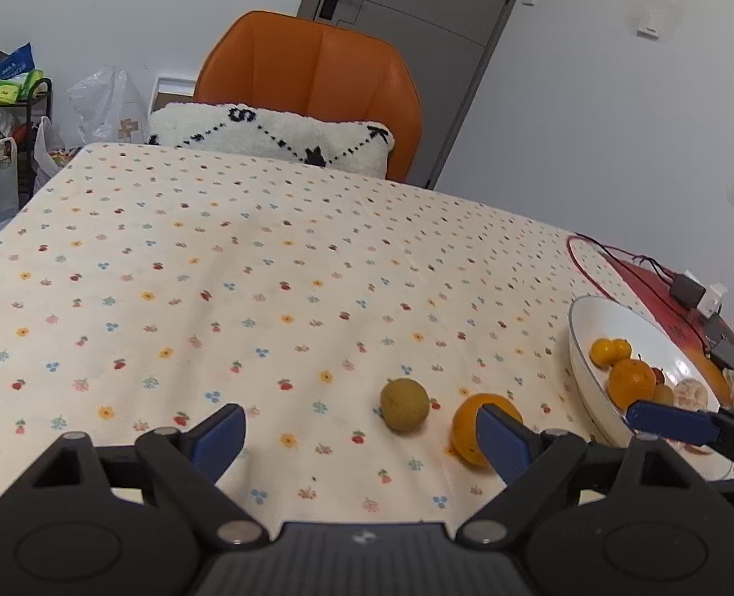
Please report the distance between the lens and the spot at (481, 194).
169.6 cm, roughly.
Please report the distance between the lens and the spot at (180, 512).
6.5 cm, roughly.
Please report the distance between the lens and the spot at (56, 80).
122.1 cm, roughly.
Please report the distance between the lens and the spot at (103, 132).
122.2 cm, roughly.
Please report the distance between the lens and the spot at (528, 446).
10.3 cm, roughly.
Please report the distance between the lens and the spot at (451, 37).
157.7 cm, roughly.
